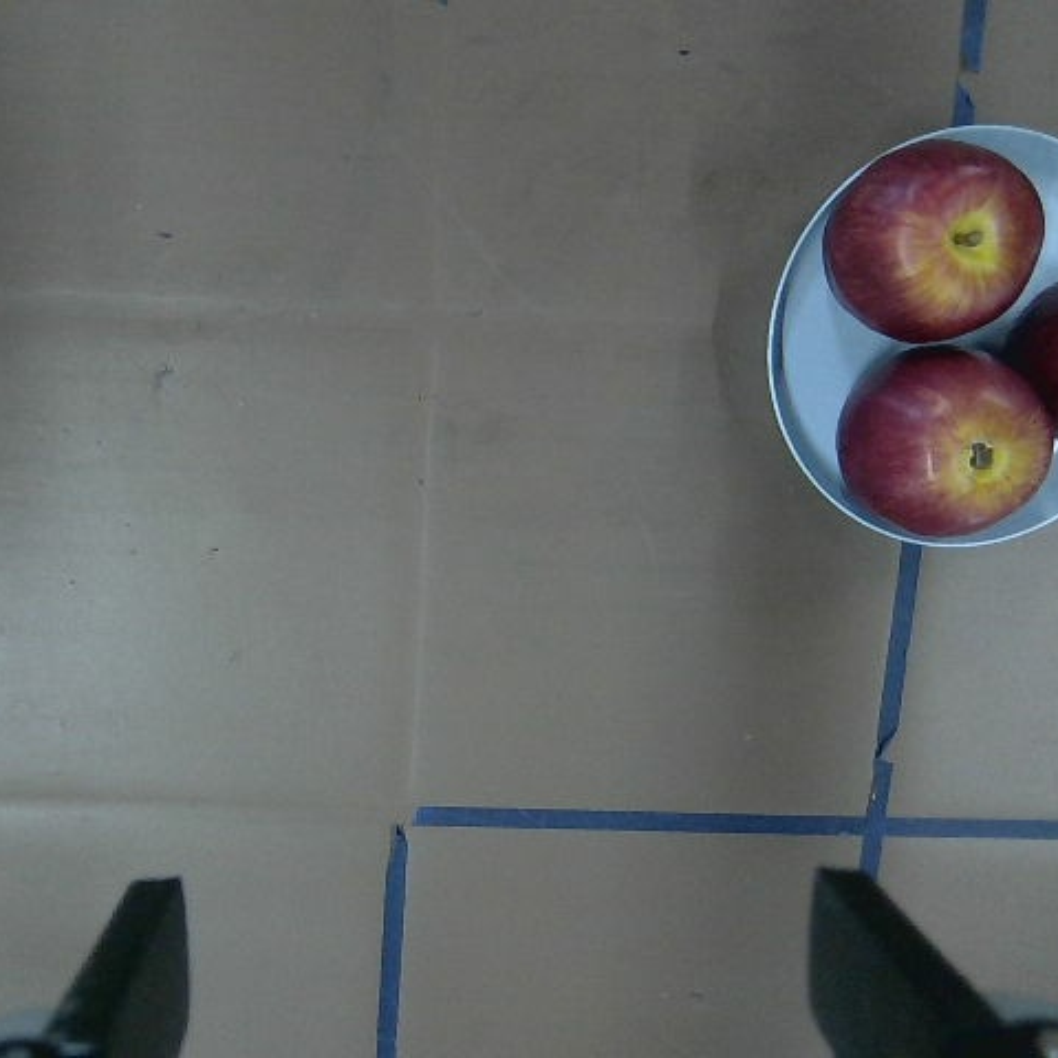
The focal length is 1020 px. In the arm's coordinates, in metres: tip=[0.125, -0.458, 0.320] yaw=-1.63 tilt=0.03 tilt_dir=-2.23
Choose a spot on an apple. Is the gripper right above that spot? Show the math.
Apple: at (933, 236)
Where the gripper would land: (427, 579)
Error right in the image ≈ 0.194 m
Error up in the image ≈ 0.142 m
Image right, in the arm's axes = (cos(yaw), sin(yaw)) = (cos(-1.63), sin(-1.63)) = (-0.059, -0.998)
Image up, in the arm's axes = (-sin(yaw), cos(yaw)) = (0.998, -0.059)
Move = error right * image right + error up * image up = 0.194 * (-0.059, -0.998) + 0.142 * (0.998, -0.059) = (0.130, -0.202) m
New position = tip + move = (0.125, -0.458) + (0.130, -0.202) = (0.255, -0.660) m
Length of the move = sqrt(0.130^2 + (-0.202)^2) = 0.240 m
Lined up (within 0.02 m)? 0.240 >= 0.02, so no
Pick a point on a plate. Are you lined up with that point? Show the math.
Plate: at (821, 347)
Where the gripper would land: (427, 579)
Error right in the image ≈ 0.179 m
Error up in the image ≈ 0.104 m
Image right, in the arm's axes = (cos(yaw), sin(yaw)) = (cos(-1.63), sin(-1.63)) = (-0.059, -0.998)
Image up, in the arm's axes = (-sin(yaw), cos(yaw)) = (0.998, -0.059)
Move = error right * image right + error up * image up = 0.179 * (-0.059, -0.998) + 0.104 * (0.998, -0.059) = (0.093, -0.185) m
New position = tip + move = (0.125, -0.458) + (0.093, -0.185) = (0.218, -0.643) m
Length of the move = sqrt(0.093^2 + (-0.185)^2) = 0.207 m
Lined up (within 0.02 m)? 0.207 >= 0.02, so no
